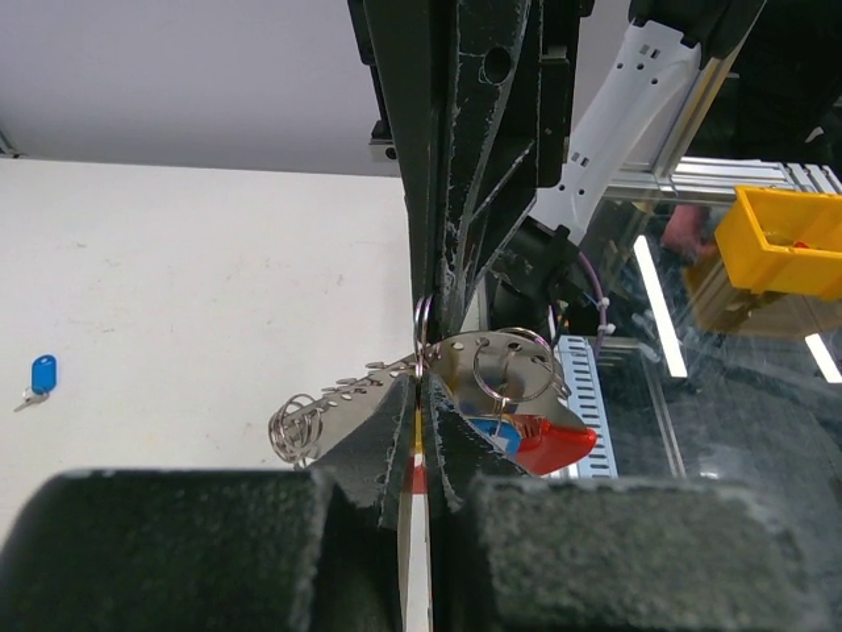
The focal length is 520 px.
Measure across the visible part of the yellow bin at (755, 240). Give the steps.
Physical span ≈ 12.9 cm
Edges: (776, 291), (785, 191)
Apparent span = √((785 − 776)² + (291 − 191)²) = 100 px
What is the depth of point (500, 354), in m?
0.15
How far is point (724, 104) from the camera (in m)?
1.99
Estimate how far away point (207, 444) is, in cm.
49.4
